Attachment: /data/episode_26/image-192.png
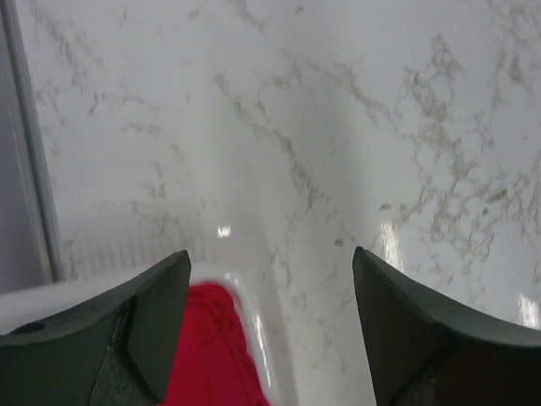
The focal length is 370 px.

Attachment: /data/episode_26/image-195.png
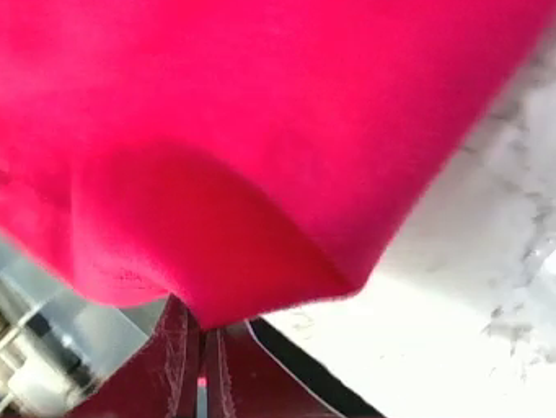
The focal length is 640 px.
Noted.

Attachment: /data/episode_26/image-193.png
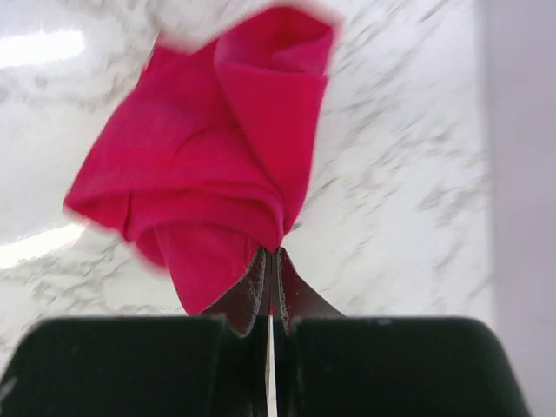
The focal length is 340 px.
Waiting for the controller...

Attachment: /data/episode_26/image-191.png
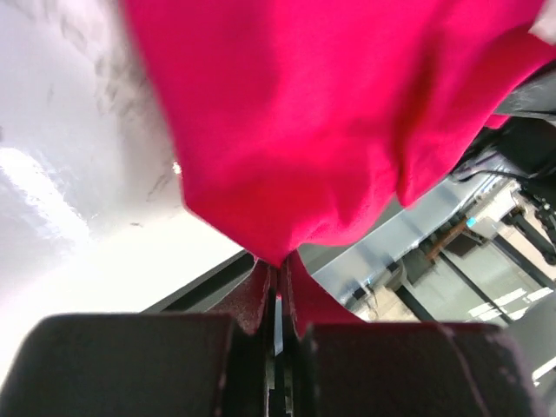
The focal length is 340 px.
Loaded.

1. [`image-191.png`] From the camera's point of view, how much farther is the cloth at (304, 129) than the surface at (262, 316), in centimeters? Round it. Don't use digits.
Seven centimetres
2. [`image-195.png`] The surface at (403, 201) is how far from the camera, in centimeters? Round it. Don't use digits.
Eleven centimetres
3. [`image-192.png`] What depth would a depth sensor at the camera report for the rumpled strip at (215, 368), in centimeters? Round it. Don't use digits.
Thirty-four centimetres
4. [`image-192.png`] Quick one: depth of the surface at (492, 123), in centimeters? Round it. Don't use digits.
Thirty-nine centimetres
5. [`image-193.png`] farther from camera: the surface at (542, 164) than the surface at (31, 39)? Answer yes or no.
Yes
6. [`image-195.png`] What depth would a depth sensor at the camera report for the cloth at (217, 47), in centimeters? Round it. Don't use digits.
Twelve centimetres
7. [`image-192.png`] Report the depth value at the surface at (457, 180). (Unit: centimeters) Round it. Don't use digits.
Thirty-nine centimetres
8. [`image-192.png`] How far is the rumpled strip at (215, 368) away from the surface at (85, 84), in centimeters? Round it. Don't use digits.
Thirty-two centimetres
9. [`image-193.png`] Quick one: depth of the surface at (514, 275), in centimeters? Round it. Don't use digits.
Fifty-one centimetres
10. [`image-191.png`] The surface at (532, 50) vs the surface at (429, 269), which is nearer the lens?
The surface at (532, 50)
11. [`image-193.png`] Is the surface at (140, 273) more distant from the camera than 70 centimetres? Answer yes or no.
No
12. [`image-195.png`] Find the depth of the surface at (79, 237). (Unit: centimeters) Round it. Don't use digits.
Seventeen centimetres
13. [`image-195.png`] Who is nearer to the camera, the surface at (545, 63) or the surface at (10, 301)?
The surface at (545, 63)
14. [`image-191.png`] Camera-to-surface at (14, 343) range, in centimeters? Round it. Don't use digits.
Fourteen centimetres
